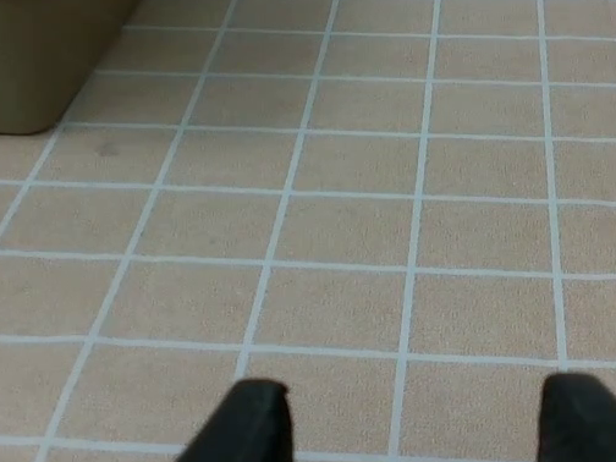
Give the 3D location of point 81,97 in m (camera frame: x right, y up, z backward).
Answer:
(-0.094, 0.056, -0.466)

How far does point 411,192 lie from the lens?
40.3 centimetres

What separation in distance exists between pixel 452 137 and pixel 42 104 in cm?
15.9

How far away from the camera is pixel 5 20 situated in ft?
1.277

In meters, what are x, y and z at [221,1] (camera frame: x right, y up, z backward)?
(-0.041, 0.110, -0.527)

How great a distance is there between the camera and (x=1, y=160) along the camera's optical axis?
43.1cm

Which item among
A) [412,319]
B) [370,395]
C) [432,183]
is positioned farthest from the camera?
[432,183]

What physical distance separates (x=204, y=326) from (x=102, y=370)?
34 millimetres

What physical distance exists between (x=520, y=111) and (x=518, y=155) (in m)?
0.032

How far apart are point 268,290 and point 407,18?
0.192 m

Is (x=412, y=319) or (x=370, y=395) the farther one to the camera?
(x=412, y=319)

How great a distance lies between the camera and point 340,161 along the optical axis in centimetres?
42.1

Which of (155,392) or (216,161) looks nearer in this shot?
(155,392)

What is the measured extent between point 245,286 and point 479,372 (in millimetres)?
84

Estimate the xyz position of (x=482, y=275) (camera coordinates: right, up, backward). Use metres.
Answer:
(0.058, -0.015, -0.366)

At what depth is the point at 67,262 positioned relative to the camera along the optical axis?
1.257 feet

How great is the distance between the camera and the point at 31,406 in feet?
1.095

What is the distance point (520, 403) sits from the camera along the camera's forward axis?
32.3cm

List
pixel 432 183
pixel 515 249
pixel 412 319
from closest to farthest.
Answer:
pixel 412 319, pixel 515 249, pixel 432 183

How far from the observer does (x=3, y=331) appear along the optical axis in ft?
1.177

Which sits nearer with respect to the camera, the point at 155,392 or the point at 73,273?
the point at 155,392

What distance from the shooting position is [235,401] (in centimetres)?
11.3

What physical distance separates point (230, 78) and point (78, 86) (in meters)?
0.062
